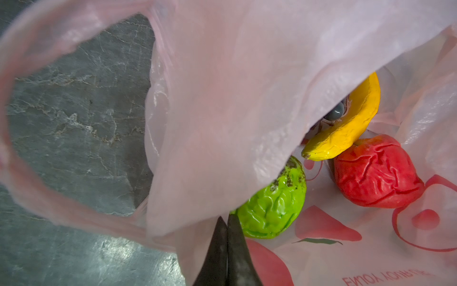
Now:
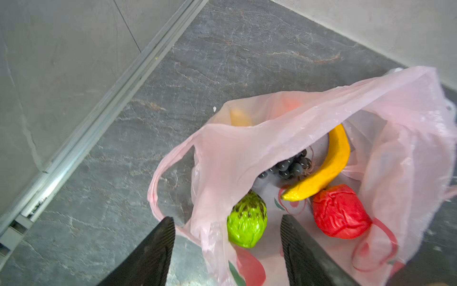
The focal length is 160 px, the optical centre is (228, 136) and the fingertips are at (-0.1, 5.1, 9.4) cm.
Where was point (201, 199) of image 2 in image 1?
[175, 159]
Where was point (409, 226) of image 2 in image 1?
out of view
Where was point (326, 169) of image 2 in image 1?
[360, 114]
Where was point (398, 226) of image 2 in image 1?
out of view
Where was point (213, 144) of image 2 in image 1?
[204, 19]
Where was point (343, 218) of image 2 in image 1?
[393, 180]
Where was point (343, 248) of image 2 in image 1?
[376, 218]
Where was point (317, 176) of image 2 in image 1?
[351, 124]
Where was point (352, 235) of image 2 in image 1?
[402, 202]
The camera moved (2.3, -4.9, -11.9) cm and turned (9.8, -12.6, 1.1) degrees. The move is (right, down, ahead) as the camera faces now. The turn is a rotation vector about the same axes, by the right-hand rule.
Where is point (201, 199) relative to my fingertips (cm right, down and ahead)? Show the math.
Same point in image 1: (175, 159)
Lens distortion: small, but non-square pixels can throw off triangulation
Estimated depth ≈ 18.6 cm
Right of the camera ≈ -3.2 cm
Down from the camera ≈ 6.9 cm
Offset = (right, down, depth) − fingertips = (-3.2, 6.9, 18.6) − (-0.1, 5.1, 9.4) = (-3.1, 1.8, 9.2) cm
Between the fingers? no
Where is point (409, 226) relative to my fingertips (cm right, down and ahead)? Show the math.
Same point in image 1: out of view, so can't triangulate
Estimated depth ≈ 19.2 cm
Right of the camera ≈ 21.7 cm
Down from the camera ≈ 10.2 cm
Offset = (right, down, depth) − fingertips = (21.7, 10.2, 19.2) − (-0.1, 5.1, 9.4) = (21.8, 5.1, 9.8) cm
Between the fingers? no
